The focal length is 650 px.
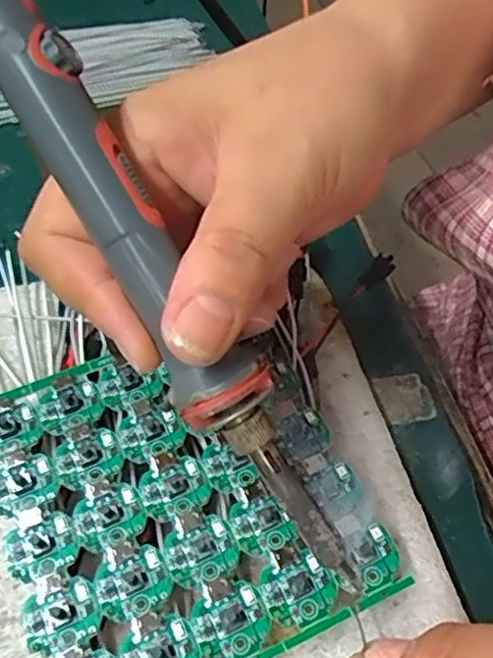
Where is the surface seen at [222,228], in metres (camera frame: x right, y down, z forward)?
(-0.006, -0.024, 0.158)

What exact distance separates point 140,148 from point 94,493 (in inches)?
4.17

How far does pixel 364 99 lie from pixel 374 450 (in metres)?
0.120

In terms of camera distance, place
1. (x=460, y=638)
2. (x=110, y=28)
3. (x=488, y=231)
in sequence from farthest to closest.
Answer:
(x=110, y=28), (x=488, y=231), (x=460, y=638)

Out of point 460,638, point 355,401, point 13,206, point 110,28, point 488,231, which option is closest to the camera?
point 460,638

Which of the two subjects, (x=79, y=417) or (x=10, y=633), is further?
(x=79, y=417)

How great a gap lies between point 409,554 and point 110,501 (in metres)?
0.097

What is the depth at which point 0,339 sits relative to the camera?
27.1 cm

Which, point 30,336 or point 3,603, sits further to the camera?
point 30,336

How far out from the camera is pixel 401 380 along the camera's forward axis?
26.3 centimetres

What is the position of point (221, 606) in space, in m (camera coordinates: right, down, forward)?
(-0.007, 0.081, 0.186)

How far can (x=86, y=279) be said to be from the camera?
0.559 feet

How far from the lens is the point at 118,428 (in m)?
0.221

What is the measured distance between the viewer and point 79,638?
183 millimetres

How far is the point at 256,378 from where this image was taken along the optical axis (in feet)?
0.545

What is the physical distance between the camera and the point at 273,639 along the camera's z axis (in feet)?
0.594

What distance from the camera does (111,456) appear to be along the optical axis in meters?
0.216

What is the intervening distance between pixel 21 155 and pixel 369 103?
0.826ft

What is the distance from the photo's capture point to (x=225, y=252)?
0.514ft

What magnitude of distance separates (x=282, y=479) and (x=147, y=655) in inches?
2.45

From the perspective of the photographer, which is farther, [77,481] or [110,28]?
[110,28]

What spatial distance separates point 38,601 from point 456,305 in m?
0.300

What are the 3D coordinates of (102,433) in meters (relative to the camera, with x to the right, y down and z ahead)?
(-0.048, 0.035, 0.220)
